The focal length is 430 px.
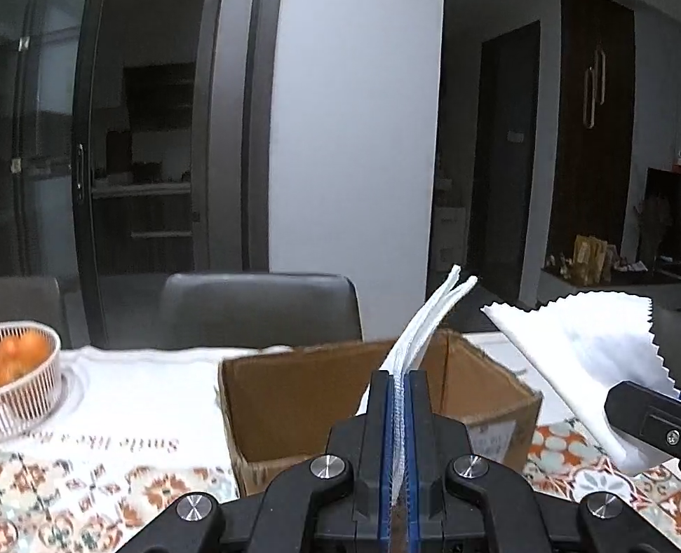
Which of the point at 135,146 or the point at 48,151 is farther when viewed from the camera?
the point at 135,146

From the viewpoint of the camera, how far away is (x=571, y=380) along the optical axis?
0.487 feet

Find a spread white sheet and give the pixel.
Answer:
(592, 351)

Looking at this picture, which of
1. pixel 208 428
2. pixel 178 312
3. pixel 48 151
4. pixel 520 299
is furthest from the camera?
pixel 520 299

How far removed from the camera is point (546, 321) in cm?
16.5

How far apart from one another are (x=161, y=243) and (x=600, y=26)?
3.568 meters

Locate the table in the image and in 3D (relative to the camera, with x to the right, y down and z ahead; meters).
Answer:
(135, 398), at (-0.293, 0.169, 0.545)

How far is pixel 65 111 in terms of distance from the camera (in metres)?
1.329

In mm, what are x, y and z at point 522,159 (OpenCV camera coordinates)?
(1267, -836, 2776)

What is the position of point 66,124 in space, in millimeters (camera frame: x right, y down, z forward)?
(-1074, -569, 1346)

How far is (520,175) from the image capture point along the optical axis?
111.26 inches

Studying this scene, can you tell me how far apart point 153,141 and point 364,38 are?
2.628 metres

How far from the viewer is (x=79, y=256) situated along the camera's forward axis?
1.475 meters

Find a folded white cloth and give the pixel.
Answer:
(425, 322)

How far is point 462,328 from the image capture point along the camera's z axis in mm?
2607

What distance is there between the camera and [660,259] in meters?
2.451

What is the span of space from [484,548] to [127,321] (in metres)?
2.830

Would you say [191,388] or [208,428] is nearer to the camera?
[208,428]

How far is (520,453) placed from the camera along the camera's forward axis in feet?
1.004

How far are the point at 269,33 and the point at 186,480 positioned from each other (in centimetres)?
135.5
